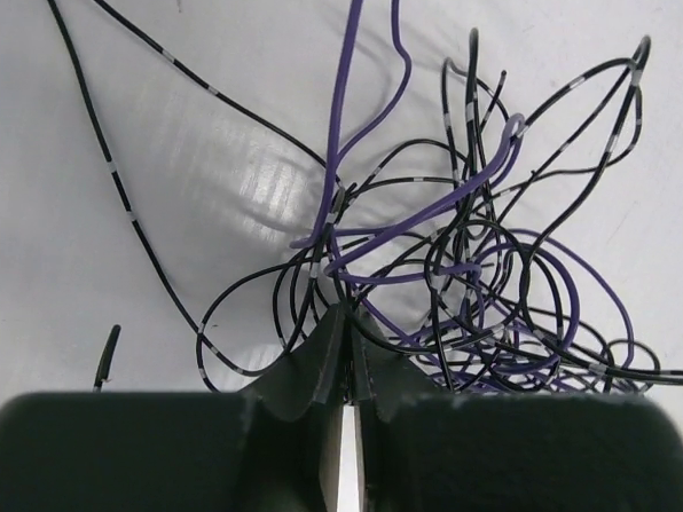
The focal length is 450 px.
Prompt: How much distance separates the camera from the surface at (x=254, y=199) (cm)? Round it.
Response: 13

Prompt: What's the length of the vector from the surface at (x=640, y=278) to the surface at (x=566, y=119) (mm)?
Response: 97

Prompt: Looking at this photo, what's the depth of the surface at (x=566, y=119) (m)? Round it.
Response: 0.17

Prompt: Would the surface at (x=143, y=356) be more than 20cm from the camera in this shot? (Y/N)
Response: N

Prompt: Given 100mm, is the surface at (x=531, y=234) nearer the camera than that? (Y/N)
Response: N

